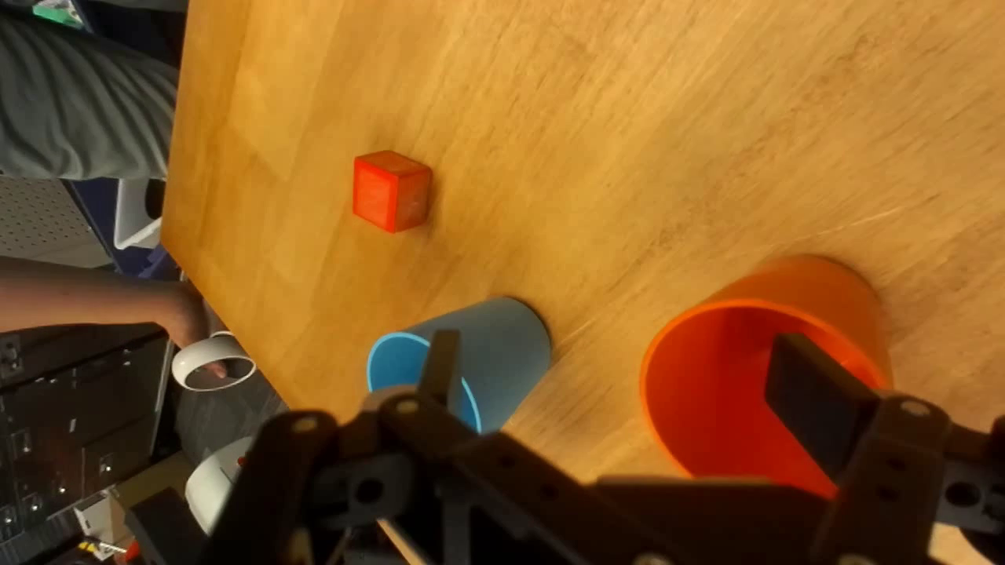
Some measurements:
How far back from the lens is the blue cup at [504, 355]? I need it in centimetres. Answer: 29.2 cm
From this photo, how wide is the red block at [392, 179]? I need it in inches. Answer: 1.7 in
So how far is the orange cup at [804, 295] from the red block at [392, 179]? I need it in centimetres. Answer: 22.2 cm
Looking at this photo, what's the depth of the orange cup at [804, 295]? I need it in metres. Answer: 0.183 m
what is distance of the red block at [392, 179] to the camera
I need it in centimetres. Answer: 32.5 cm
